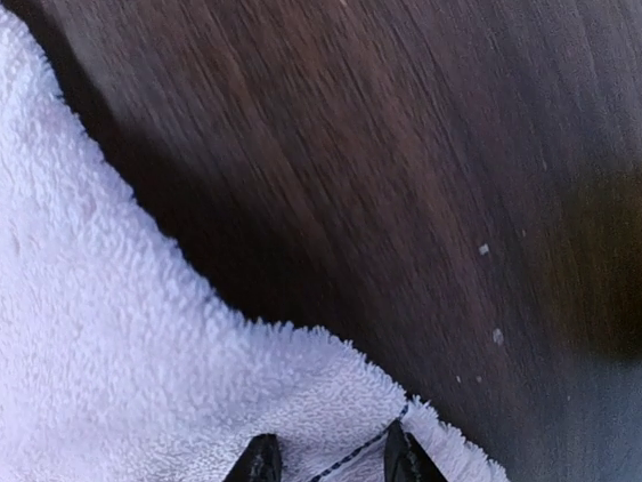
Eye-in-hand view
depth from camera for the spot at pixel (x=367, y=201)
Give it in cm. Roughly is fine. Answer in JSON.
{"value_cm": 8}
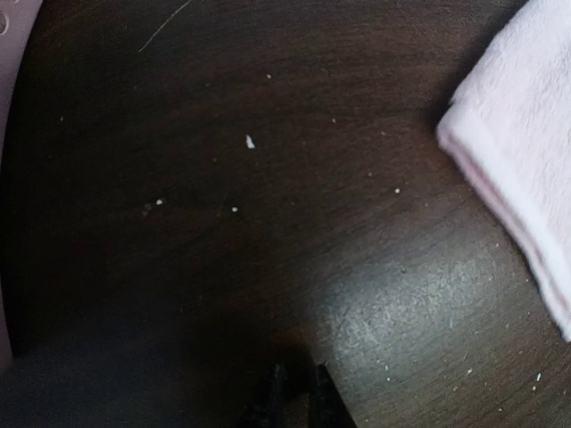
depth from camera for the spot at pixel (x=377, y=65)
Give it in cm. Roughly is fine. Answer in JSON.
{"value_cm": 10}
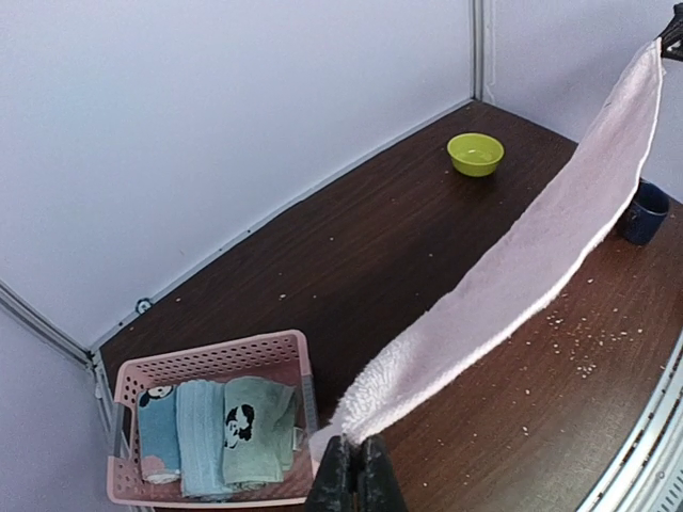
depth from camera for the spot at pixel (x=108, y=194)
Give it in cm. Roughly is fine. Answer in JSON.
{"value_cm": 49}
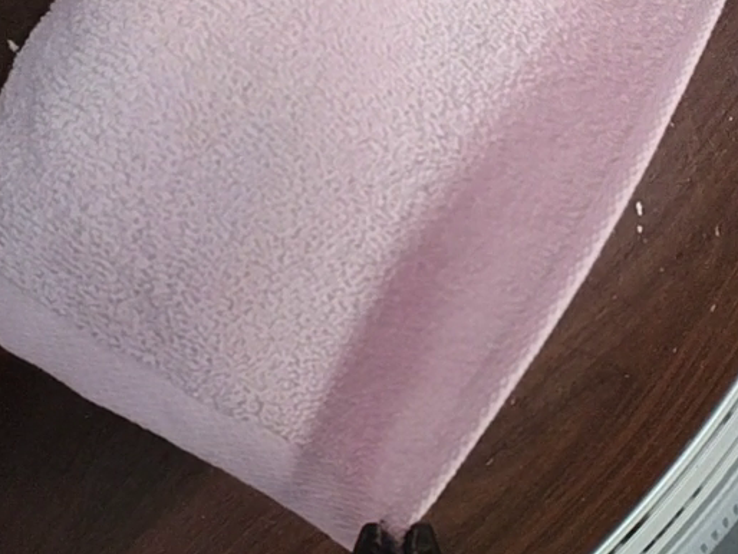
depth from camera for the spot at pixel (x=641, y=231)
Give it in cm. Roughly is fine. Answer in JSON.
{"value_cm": 15}
